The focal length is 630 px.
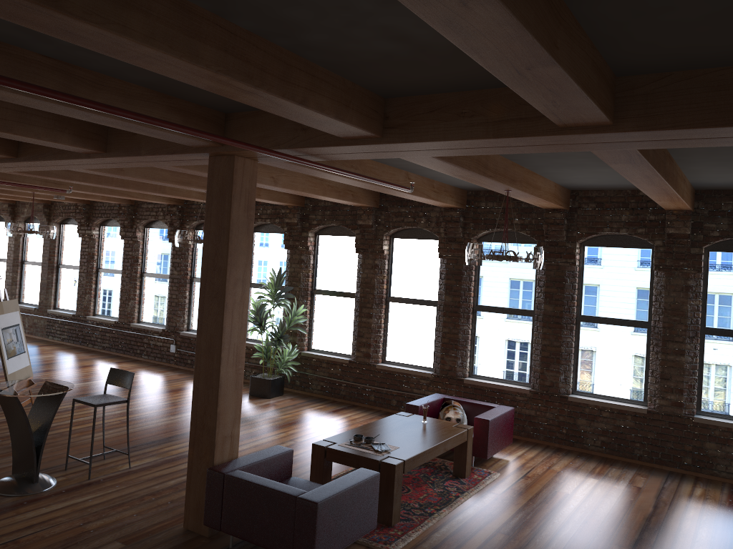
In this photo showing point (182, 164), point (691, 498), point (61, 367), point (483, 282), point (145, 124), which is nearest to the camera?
point (145, 124)

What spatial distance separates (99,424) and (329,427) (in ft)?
9.63

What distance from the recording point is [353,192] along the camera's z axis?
9.31 m

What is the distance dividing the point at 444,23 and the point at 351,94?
5.89 feet

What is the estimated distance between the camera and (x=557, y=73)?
262 centimetres

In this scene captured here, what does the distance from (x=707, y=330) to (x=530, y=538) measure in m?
3.78

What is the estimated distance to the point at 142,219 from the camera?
12876 millimetres

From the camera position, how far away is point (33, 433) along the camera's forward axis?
234 inches

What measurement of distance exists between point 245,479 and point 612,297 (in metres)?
5.51

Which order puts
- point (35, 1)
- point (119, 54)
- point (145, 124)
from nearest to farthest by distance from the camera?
point (35, 1)
point (119, 54)
point (145, 124)

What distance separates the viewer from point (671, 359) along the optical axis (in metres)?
7.68

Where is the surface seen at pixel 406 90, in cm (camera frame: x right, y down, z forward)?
(26, -98, 402)

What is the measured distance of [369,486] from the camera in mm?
4975

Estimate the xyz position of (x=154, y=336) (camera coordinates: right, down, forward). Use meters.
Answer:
(-4.17, 1.80, 12.51)

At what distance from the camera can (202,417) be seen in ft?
16.9

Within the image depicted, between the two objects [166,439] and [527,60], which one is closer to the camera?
[527,60]

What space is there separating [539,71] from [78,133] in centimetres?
438

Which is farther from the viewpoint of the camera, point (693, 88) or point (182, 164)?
point (182, 164)

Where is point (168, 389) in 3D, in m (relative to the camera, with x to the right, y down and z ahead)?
(-3.19, 2.33, 10.22)

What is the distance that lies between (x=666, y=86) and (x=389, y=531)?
4.08 m

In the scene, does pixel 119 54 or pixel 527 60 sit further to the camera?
pixel 119 54

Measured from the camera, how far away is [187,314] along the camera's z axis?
1230 centimetres

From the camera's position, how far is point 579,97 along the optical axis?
2.97 meters
